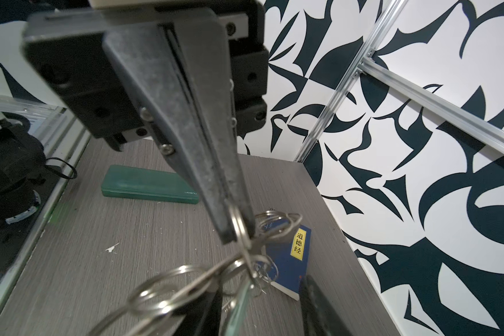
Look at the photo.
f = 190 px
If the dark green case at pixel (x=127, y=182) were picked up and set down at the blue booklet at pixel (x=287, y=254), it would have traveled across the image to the right.
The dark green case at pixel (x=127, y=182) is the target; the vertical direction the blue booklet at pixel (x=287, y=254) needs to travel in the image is up.
